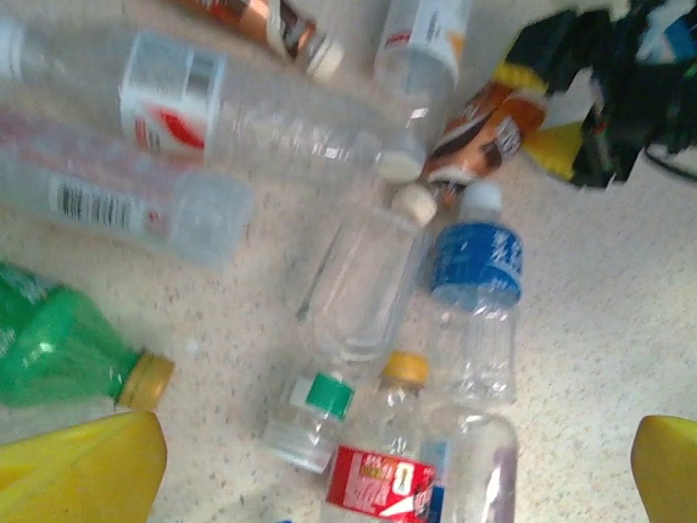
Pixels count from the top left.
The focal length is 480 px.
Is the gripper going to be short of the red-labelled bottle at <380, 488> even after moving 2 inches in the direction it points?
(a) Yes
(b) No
(a)
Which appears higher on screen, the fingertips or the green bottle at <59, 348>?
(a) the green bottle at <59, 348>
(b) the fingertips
(a)
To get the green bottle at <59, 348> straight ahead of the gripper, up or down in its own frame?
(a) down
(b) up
(a)
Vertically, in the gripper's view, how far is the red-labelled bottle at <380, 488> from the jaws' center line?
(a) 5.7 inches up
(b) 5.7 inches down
(b)
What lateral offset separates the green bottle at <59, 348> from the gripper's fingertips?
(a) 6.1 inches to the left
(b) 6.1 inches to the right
(a)
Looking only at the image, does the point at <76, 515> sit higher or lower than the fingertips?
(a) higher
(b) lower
(b)
